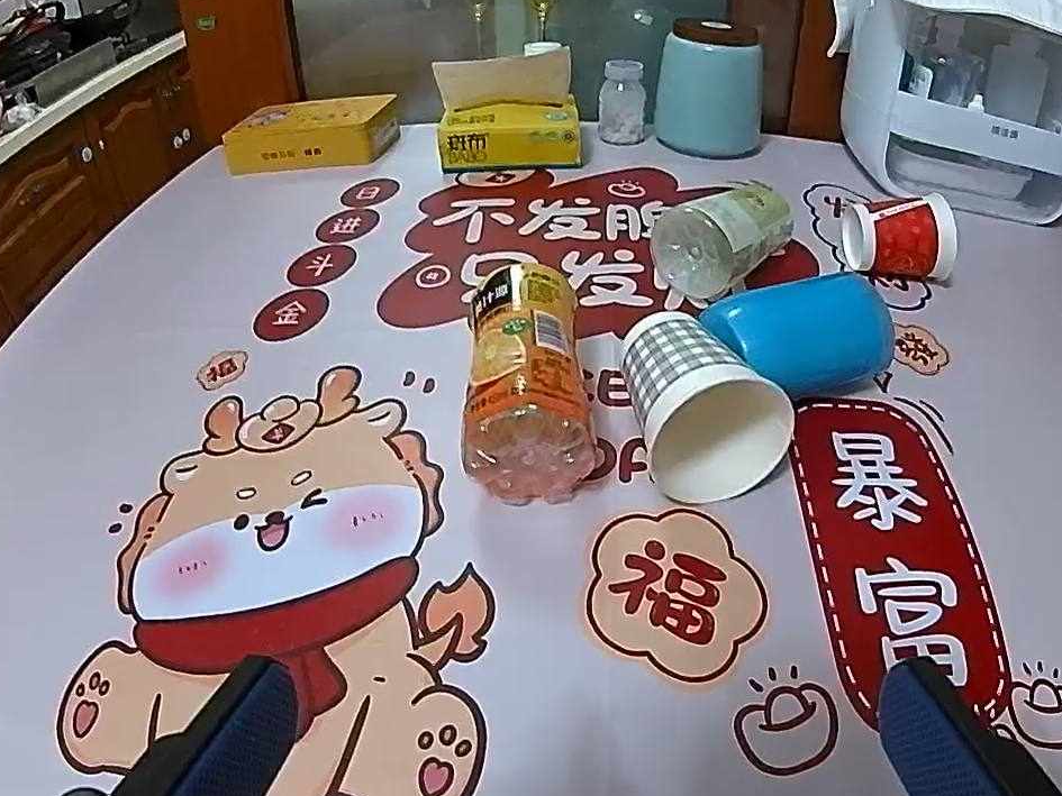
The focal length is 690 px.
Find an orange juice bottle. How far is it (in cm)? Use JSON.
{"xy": [527, 384], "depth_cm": 30.4}
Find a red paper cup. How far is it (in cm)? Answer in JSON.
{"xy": [904, 236], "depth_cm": 45.7}
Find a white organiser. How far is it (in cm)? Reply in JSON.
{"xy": [976, 87], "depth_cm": 51.5}
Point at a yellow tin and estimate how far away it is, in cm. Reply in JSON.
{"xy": [314, 135], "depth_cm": 62.1}
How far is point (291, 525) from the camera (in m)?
0.325
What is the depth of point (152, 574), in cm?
30.1
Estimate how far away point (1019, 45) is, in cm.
48.1
